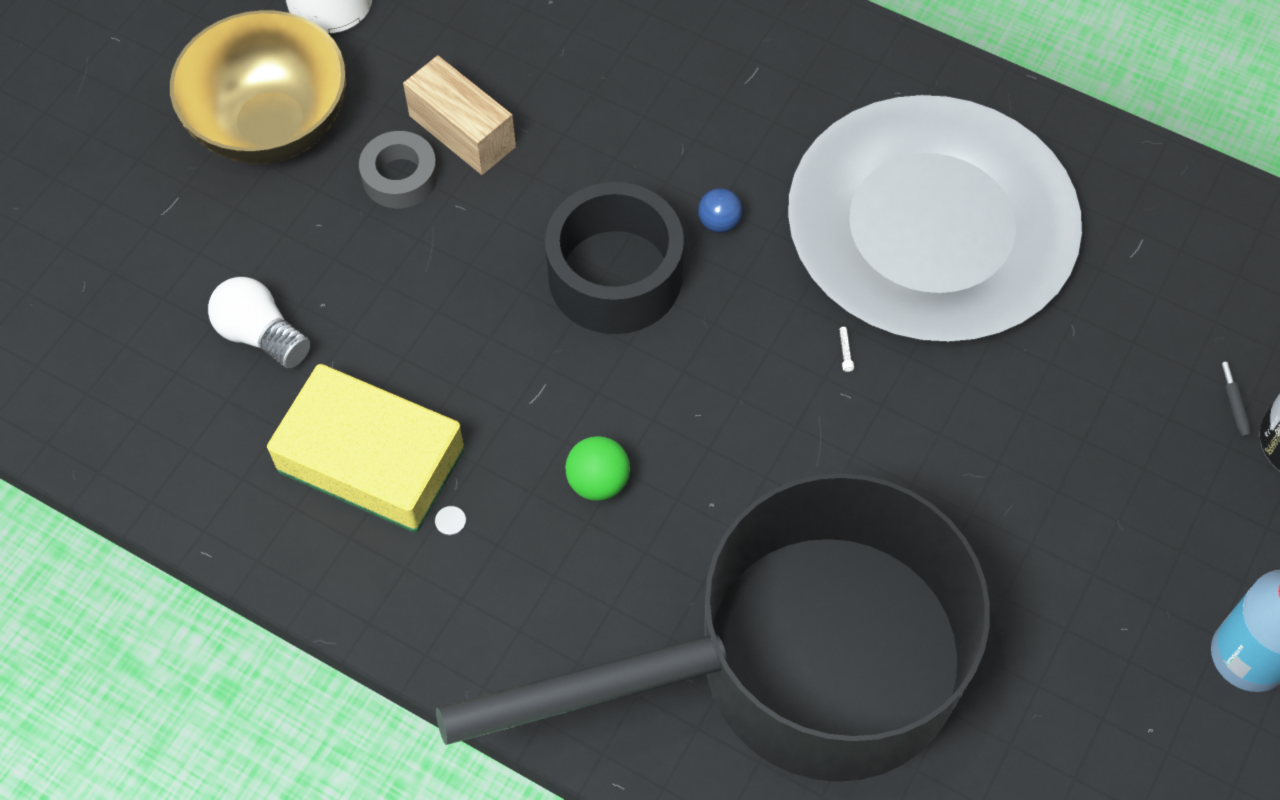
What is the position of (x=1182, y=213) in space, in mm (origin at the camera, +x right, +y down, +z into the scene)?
(396, -136, 1312)

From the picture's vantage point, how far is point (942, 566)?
1.14m

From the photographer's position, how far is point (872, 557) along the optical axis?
3.883 feet

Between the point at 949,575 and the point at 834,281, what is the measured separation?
245 mm

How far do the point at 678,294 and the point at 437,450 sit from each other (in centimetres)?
21.7

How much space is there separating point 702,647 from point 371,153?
47.7cm

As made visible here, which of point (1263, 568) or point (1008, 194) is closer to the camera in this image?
point (1263, 568)

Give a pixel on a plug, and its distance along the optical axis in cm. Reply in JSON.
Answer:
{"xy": [1236, 403], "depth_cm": 123.0}

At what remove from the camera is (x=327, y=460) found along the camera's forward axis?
3.865ft

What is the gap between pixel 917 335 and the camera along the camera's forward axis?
4.098 feet

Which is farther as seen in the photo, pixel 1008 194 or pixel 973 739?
pixel 1008 194

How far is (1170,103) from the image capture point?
6.951 feet

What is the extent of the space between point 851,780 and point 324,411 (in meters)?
0.42

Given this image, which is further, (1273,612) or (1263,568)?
(1263,568)

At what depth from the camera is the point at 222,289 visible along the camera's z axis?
1.24m

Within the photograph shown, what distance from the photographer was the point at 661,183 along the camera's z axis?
1.33 meters

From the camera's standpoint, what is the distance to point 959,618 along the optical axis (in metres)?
1.14

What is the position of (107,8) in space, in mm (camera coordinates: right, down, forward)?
(-416, -306, 1403)
